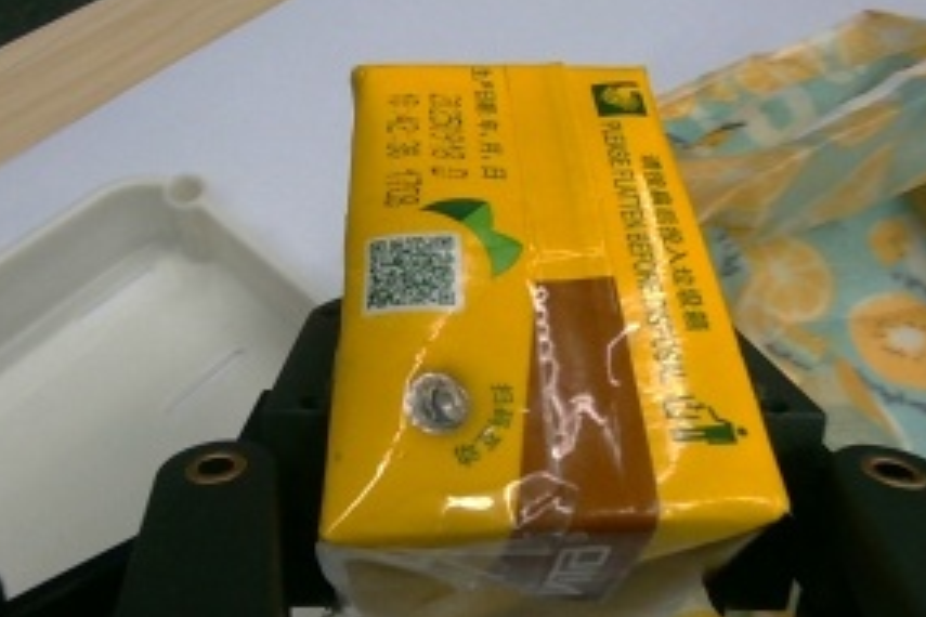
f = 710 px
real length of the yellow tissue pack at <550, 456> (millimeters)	66
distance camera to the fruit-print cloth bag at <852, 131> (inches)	9.0
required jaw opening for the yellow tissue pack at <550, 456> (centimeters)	4.1
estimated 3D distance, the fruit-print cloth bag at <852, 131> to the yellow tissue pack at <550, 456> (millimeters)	214
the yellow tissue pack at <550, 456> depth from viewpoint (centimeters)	6.7
